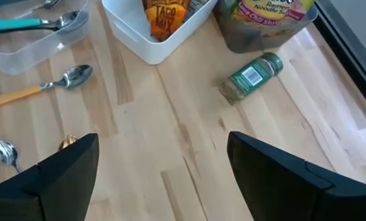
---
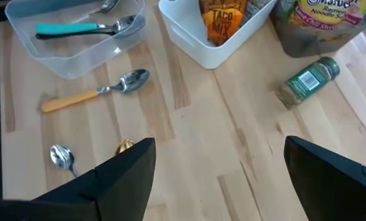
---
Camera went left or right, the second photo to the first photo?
right
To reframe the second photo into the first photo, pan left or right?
right
